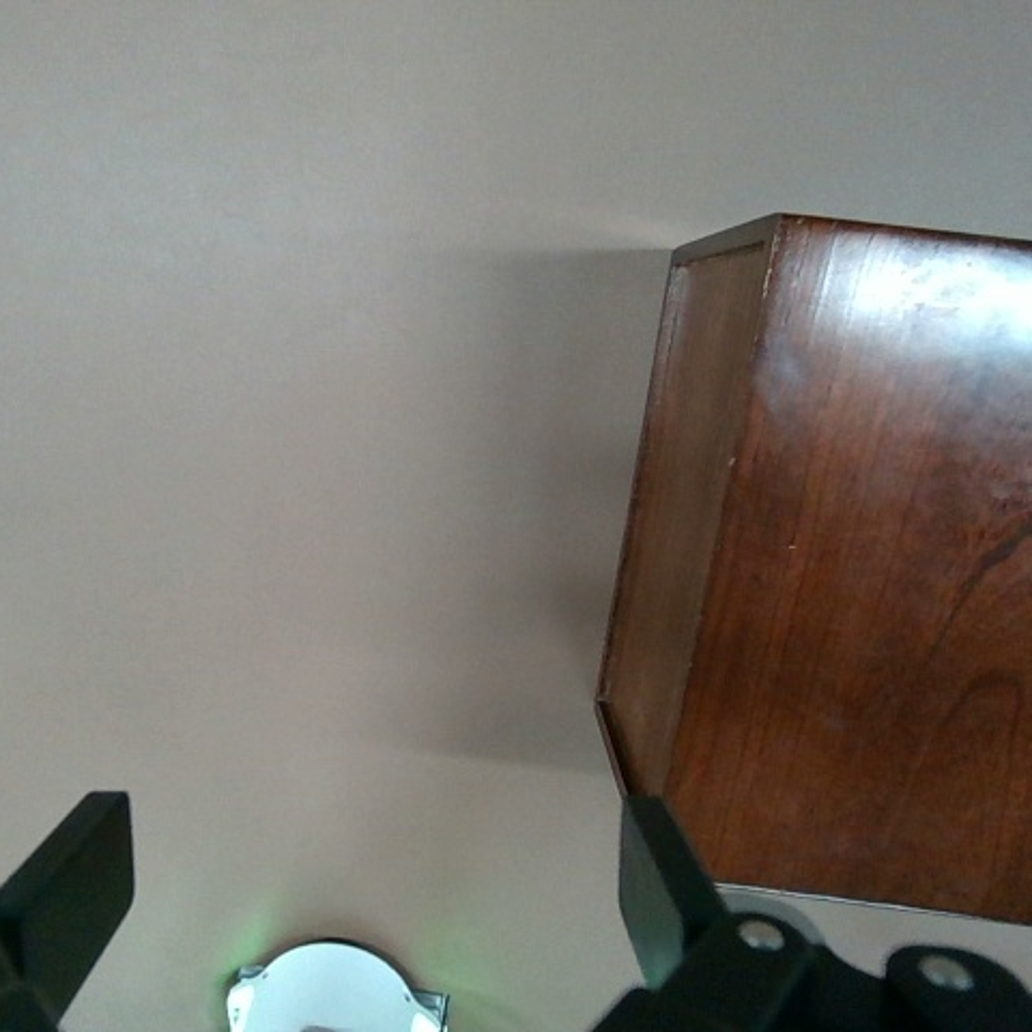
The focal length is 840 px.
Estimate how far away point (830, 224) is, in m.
0.369
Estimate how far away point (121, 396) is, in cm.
62.0
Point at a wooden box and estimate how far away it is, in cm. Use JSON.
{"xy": [858, 656], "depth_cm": 41.4}
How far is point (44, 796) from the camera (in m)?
0.704
